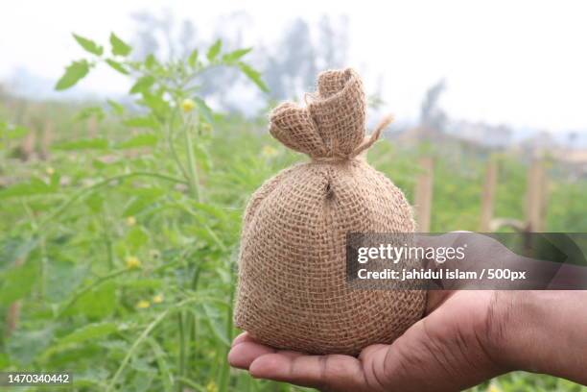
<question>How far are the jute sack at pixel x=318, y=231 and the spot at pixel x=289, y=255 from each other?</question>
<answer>22 millimeters</answer>
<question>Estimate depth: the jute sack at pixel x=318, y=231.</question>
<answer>550 millimeters</answer>
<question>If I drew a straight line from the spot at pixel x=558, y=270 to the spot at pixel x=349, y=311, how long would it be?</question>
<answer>121 millimeters</answer>
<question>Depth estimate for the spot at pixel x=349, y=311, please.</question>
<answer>558 millimeters</answer>
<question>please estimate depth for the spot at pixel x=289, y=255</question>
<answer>554 millimeters</answer>
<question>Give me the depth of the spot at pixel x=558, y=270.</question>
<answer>541 millimeters</answer>
